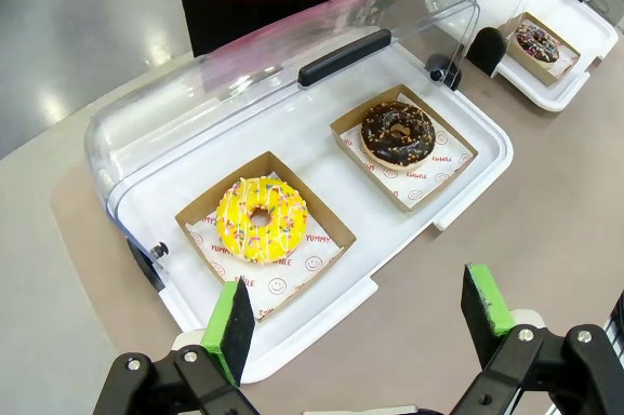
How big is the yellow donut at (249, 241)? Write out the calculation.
True size ≈ 9.3 cm
Edges: (216, 219), (306, 219)
Apparent size = 306 - 216 = 90 px
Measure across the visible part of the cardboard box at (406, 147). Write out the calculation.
True size ≈ 14.5 cm
Edges: (363, 102), (444, 186)
Apparent size = √((444 - 363)² + (186 - 102)²) = 117 px
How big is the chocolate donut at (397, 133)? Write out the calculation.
True size ≈ 9.1 cm
Edges: (361, 135), (434, 135)
Apparent size = 434 - 361 = 73 px
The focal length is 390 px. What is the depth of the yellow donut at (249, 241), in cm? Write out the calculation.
Distance from the camera = focal length × true size / apparent size = 390 × 9.3 / 90 = 40.3 cm
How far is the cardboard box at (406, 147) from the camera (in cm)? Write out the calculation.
Distance from the camera = focal length × true size / apparent size = 390 × 14.5 / 117 = 48.3 cm
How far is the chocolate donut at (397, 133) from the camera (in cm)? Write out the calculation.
Distance from the camera = focal length × true size / apparent size = 390 × 9.1 / 73 = 48.6 cm
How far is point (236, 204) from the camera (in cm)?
39.3
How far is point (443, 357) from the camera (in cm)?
37.1
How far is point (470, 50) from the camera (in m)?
0.605
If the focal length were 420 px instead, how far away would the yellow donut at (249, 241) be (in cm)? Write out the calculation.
Distance from the camera = focal length × true size / apparent size = 420 × 9.3 / 90 = 43.4 cm
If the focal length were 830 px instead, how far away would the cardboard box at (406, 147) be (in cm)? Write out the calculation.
Distance from the camera = focal length × true size / apparent size = 830 × 14.5 / 117 = 102.9 cm
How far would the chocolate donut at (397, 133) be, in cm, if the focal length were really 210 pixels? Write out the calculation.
Distance from the camera = focal length × true size / apparent size = 210 × 9.1 / 73 = 26.2 cm
